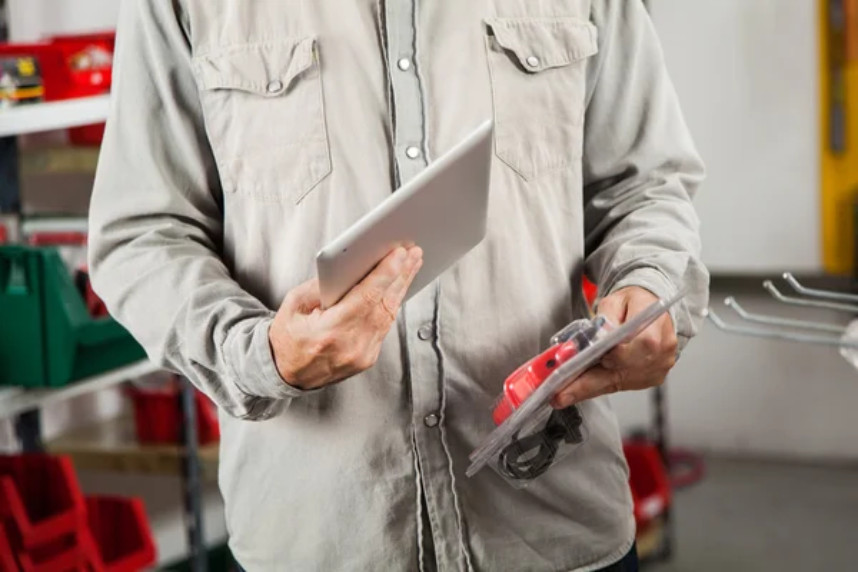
Q: would the red plastic bin at pixel (169,415) be more than 0.22 metres across
A: No
Q: Looking at the shirt chest pocket at pixel (266,117), how wide is it?
A: 0.12 metres
Q: How far is the red plastic bin at pixel (169,415) to the digital tablet at pixel (418,220)?
A: 1.68 metres
